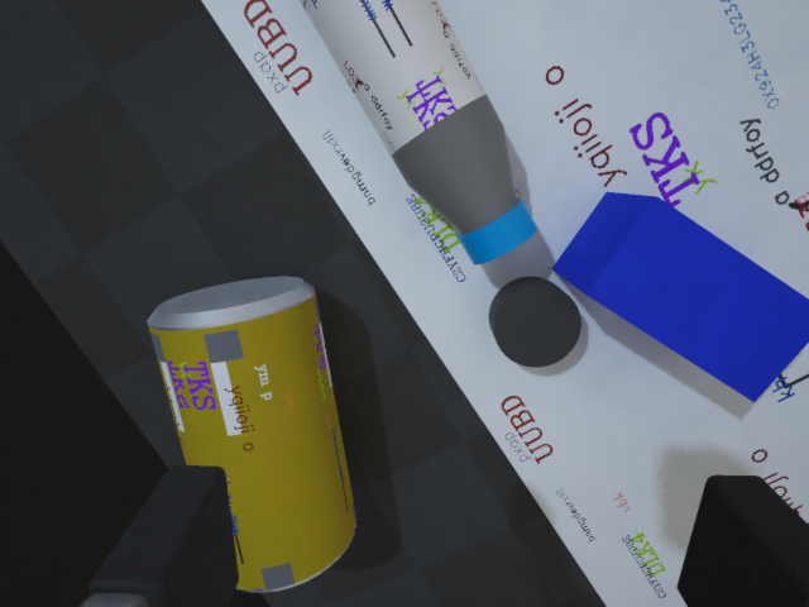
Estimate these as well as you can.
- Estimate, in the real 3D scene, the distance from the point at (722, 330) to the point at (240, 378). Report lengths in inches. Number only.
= 7.0
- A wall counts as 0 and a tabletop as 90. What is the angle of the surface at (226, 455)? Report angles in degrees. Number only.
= 86
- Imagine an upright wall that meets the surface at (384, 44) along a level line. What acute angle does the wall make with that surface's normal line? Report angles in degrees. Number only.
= 9
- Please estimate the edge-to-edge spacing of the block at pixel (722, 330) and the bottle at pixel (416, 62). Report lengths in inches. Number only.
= 0.9
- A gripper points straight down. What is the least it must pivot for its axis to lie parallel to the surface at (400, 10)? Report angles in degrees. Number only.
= 73
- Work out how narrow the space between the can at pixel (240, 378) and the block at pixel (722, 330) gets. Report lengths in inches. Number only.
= 4.1
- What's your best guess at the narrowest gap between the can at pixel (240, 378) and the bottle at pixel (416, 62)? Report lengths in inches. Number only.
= 2.3
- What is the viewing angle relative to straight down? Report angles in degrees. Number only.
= 15
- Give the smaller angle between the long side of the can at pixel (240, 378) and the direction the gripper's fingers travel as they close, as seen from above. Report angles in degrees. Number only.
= 81
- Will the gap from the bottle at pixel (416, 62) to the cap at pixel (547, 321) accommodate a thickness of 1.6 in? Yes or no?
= No.
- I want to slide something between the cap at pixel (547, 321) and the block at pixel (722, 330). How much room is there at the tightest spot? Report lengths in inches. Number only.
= 0.2
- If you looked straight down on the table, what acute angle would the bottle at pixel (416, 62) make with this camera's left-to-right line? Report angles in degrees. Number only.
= 59
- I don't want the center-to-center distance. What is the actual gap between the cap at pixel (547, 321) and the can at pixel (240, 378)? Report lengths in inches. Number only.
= 2.9
